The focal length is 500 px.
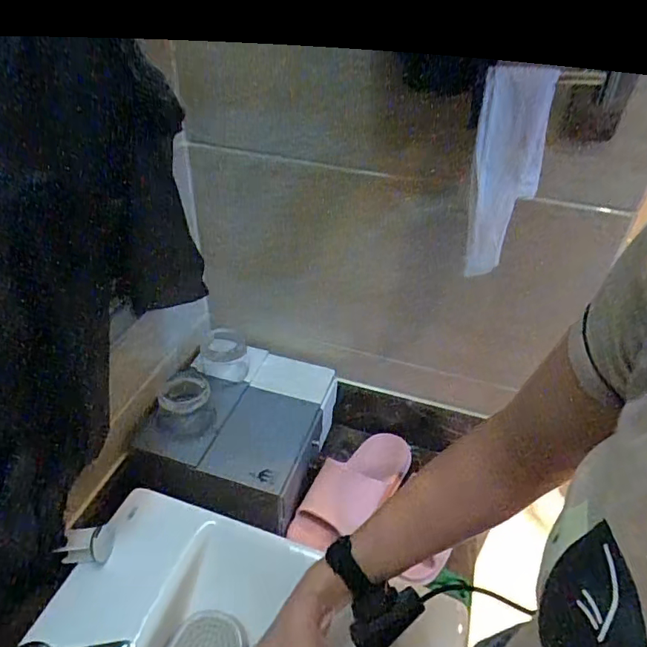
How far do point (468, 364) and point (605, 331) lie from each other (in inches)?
18.34

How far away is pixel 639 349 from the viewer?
0.856 ft

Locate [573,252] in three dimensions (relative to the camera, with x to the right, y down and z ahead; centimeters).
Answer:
(29.2, -8.3, 58.6)

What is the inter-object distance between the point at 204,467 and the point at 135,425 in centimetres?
10.5

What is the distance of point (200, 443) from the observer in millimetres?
677

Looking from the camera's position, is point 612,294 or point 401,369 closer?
point 612,294

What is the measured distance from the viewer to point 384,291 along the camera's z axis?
70.7cm

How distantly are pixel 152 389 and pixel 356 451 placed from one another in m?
0.343

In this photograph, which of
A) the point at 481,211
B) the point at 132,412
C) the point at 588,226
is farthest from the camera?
the point at 132,412

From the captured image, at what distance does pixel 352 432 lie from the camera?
85.2 centimetres

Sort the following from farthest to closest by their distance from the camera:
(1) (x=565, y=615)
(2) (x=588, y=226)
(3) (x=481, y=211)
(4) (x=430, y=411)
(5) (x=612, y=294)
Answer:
(4) (x=430, y=411), (2) (x=588, y=226), (3) (x=481, y=211), (5) (x=612, y=294), (1) (x=565, y=615)

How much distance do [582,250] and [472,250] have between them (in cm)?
15.3

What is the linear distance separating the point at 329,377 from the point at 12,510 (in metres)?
0.452

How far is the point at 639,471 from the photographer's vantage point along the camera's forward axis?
0.218 meters

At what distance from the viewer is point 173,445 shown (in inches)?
26.07

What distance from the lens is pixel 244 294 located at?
784mm

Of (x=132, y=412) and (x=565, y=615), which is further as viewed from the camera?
(x=132, y=412)

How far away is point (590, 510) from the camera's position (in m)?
0.228

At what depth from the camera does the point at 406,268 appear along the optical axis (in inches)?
26.69

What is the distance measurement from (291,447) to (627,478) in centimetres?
52.7

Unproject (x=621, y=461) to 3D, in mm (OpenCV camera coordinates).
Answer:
(137, 63, 231)

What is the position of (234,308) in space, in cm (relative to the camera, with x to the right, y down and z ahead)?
(-14.5, -2.5, 81.5)
